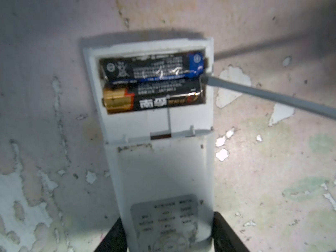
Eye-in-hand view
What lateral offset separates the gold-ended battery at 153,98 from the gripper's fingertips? Should be 0.006m left.
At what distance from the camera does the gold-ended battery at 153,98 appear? I'd estimate 0.062m.
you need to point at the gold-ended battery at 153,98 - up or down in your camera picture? Direction: up.
